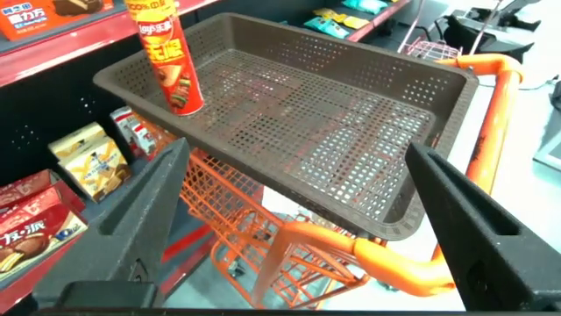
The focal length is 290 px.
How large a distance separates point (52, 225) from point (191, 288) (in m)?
0.522

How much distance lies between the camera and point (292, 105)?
1.740 feet

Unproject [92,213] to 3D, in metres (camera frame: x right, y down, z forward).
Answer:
(-0.466, 0.136, 0.709)

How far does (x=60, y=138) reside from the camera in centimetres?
72.0

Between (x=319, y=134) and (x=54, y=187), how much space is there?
589mm

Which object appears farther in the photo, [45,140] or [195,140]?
[45,140]

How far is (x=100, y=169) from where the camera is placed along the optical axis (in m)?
0.706

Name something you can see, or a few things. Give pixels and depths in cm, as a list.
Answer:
- can [166, 57]: 43.7 cm

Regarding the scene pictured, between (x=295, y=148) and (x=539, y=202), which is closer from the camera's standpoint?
(x=295, y=148)

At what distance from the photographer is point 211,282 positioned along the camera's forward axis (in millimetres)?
1007

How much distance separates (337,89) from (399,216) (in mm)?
320

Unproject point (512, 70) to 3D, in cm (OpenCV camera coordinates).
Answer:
(32.9, -12.6, 40.0)

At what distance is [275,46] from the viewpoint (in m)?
0.619

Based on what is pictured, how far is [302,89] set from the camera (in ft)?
1.846

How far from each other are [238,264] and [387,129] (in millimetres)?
775

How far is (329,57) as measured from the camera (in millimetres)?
565

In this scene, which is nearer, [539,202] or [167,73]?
[167,73]

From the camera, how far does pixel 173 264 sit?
957 mm
